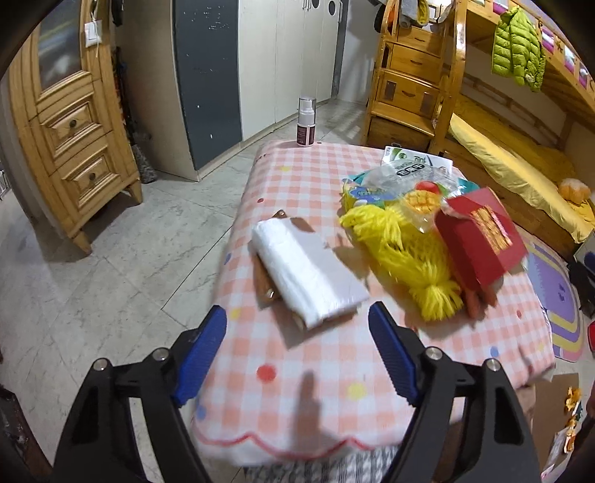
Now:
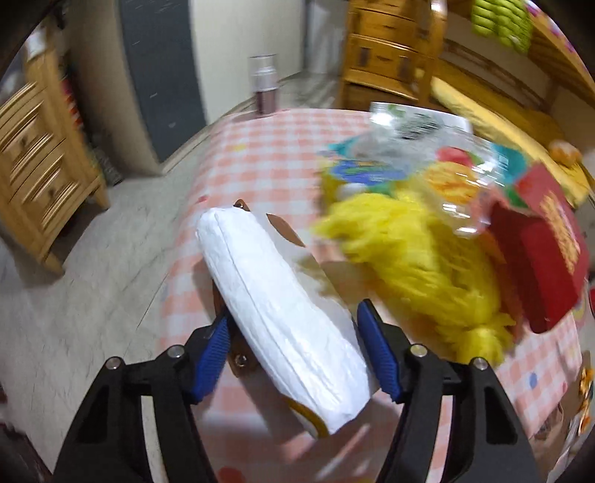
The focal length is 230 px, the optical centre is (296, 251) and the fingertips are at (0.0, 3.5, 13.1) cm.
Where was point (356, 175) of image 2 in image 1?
[365, 196]
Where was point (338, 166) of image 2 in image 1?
[355, 190]
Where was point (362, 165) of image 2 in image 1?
[370, 190]
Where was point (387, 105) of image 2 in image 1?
[393, 149]
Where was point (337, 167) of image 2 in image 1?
[353, 190]
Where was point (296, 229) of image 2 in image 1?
[324, 226]
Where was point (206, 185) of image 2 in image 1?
[261, 192]
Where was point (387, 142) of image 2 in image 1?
[387, 176]
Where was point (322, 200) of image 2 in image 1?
[342, 210]
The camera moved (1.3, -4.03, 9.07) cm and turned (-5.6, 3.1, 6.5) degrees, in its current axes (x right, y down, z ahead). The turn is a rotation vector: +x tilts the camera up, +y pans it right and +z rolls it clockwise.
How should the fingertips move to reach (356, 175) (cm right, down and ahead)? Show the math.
In image 1: (365, 196)
Lens distortion: too large to triangulate
Estimated depth ≈ 14.1 cm
Right of the camera ≈ 3.9 cm
Down from the camera ≈ -5.0 cm
From the fingertips = (right, down, depth) − fingertips = (3.9, -5.0, 14.1) − (0.0, 3.5, 13.1) = (3.9, -8.5, 1.0) cm
Between the fingers? no
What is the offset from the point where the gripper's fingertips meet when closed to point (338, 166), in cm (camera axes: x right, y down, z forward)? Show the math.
In image 1: (355, 190)
Lens distortion: small
Corrected for the turn = (355, 190) rotated by (5.6, -3.1, -6.5) degrees = (335, 160)
Disparity in y = 160 − 166 = -6 px, too small to triangulate
Estimated depth ≈ 15.3 cm
Right of the camera ≈ 3.0 cm
Down from the camera ≈ -6.0 cm
From the fingertips = (right, down, depth) − fingertips = (3.0, -6.0, 15.3) − (0.0, 3.5, 13.1) = (3.0, -9.5, 2.2) cm
Between the fingers? no
